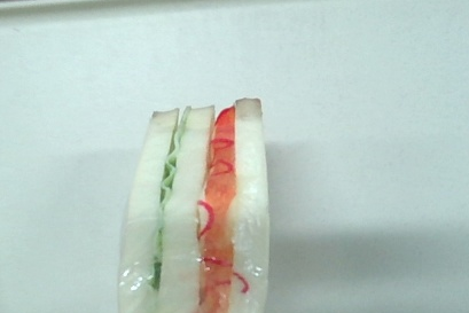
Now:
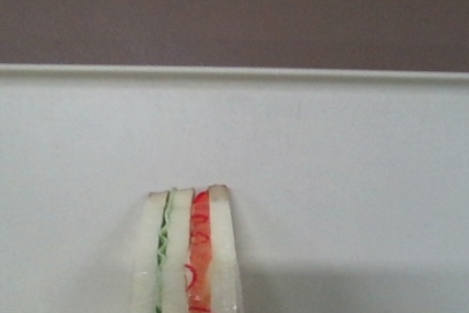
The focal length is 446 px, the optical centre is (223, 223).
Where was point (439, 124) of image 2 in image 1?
[467, 21]
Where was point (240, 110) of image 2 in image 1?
[264, 26]
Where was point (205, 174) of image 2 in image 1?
[234, 94]
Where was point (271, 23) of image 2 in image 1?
out of view
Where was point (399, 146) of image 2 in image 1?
[426, 47]
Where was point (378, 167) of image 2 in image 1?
[406, 72]
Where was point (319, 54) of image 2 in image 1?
out of view
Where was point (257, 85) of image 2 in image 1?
out of view
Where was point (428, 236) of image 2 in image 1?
[459, 138]
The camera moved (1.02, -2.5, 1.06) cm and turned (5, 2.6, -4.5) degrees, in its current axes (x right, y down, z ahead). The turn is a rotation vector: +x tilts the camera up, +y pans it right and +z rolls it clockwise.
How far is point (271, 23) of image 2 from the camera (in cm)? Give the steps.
Same point in image 1: out of view, so can't triangulate
Depth ≈ 25.4 cm
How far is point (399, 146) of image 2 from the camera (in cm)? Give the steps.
Same point in image 1: (426, 47)
Lens distortion: small
With the camera's turn undone = (426, 47) rotated by (-5, -2.6, 4.5) degrees = (408, 108)
Disparity in y = 108 - 146 = -38 px
Pixels from centre = 108 - 223 = -115 px
Depth = (focal length × move down - pixels from centre × move ahead) / disparity = (446 × (-2.5) - (-115) × 1.06) / (-38) = (-1115 - (-121.9)) / (-38) = -993.1 / (-38) = 26.1 cm
